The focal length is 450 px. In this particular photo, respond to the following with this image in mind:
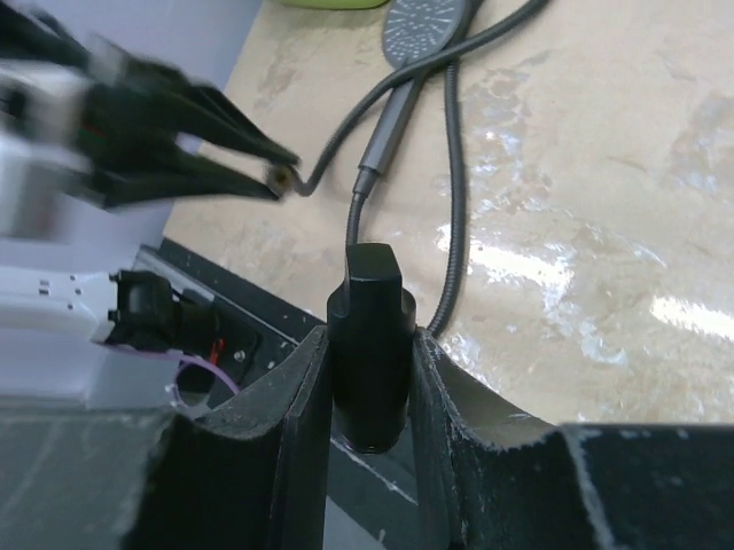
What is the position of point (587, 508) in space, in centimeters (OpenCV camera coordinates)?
(1.4, 1.5, 3.0)

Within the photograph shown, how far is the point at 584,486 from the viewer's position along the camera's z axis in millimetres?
31

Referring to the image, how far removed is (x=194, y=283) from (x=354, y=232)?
321 millimetres

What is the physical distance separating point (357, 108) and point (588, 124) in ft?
0.881

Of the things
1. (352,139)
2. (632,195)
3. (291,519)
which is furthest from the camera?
(352,139)

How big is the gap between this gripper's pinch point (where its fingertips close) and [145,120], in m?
0.166

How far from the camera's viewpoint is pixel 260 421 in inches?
2.91

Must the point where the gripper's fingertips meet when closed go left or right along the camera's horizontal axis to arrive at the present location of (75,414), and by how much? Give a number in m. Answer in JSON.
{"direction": "left", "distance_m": 0.022}

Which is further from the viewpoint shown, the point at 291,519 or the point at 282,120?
the point at 282,120

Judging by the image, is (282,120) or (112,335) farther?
(282,120)

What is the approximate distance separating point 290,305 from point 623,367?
1.200 feet

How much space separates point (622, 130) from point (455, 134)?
15.2 centimetres

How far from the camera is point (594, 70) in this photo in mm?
403

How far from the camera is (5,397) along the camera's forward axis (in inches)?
27.73

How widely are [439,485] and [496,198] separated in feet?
1.274

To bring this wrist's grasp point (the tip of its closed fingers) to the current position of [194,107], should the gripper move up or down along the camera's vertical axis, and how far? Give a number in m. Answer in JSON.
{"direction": "up", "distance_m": 0.108}

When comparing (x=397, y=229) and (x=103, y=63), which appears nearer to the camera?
(x=103, y=63)

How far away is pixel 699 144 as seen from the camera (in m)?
0.341

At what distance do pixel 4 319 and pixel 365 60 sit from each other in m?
0.501

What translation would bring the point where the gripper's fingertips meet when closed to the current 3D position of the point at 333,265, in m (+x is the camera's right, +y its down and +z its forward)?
(-0.049, -0.038, 0.380)

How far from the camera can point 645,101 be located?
0.371m

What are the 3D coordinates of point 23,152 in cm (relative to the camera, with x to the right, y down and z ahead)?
(-13.4, -4.9, 17.0)

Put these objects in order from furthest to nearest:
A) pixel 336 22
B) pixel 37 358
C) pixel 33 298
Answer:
1. pixel 37 358
2. pixel 336 22
3. pixel 33 298

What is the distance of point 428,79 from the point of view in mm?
515

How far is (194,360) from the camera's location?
0.599m

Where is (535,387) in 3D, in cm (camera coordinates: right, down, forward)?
(12.9, 8.6, 36.6)

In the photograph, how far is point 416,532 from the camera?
382mm
